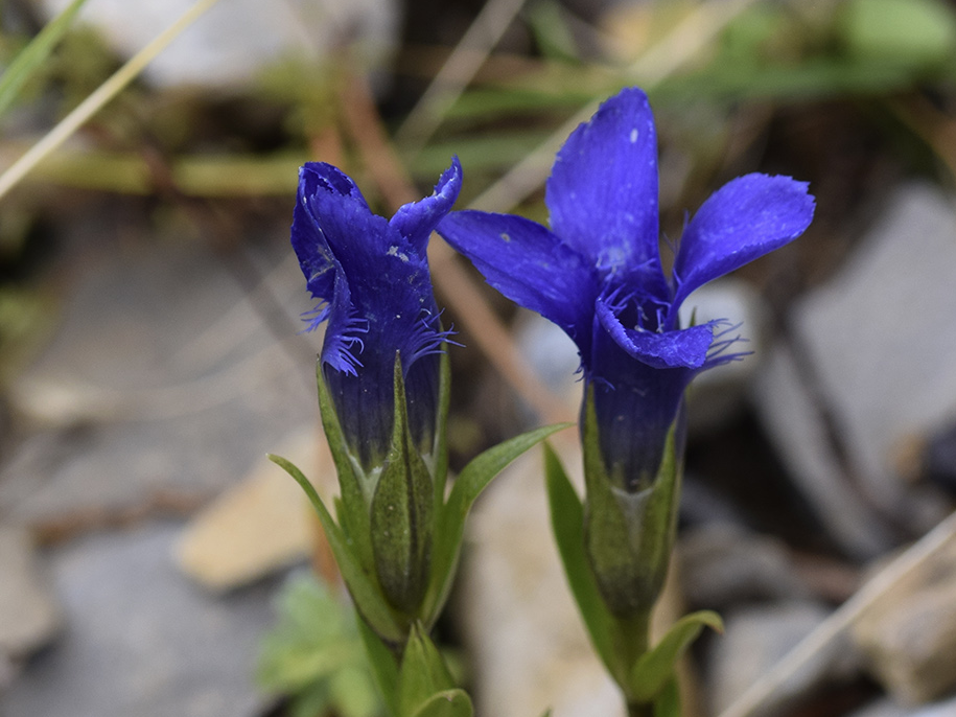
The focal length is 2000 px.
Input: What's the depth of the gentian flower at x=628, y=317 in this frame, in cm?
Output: 14.3 cm
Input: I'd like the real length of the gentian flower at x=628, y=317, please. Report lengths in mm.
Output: 37 mm
